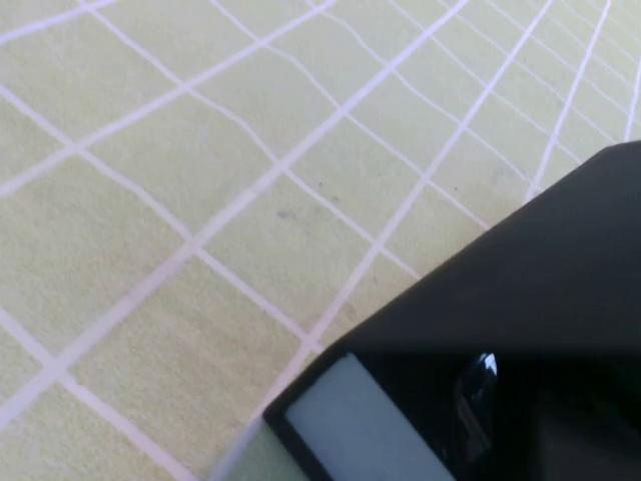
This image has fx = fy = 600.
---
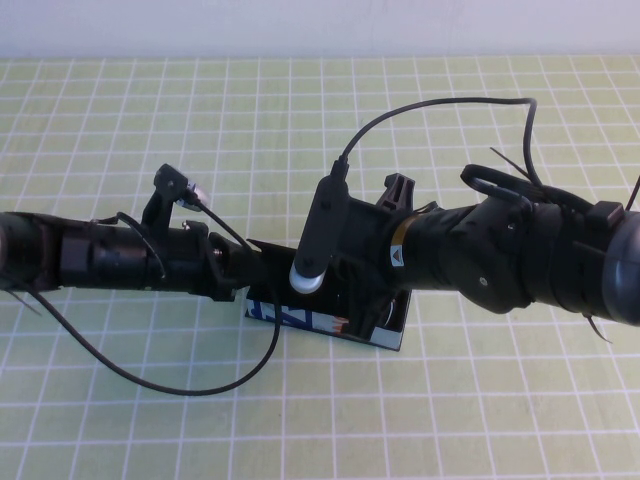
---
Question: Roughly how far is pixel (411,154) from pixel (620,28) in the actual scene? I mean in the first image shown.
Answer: About 30.7 centimetres.

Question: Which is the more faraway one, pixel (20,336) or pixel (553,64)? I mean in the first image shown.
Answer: I think pixel (553,64).

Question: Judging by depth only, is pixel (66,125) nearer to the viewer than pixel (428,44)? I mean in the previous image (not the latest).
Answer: yes

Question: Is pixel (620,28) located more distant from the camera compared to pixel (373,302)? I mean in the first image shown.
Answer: yes

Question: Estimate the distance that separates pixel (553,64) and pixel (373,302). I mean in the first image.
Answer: Looks like 23.5 centimetres.

